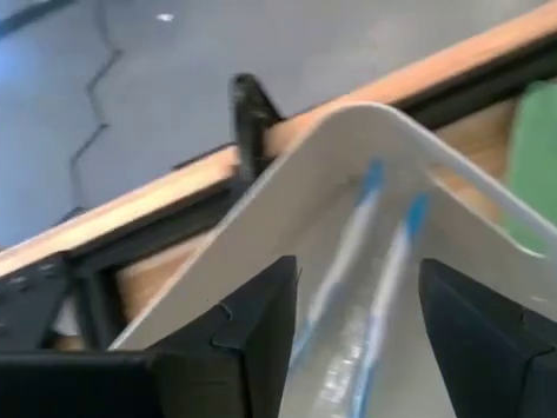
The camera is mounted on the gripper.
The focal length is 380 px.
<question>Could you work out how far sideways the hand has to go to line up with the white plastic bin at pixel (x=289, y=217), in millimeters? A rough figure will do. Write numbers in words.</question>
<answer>Left by twenty-five millimetres</answer>
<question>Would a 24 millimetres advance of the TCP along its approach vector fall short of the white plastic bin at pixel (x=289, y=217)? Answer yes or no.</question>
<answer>Yes</answer>
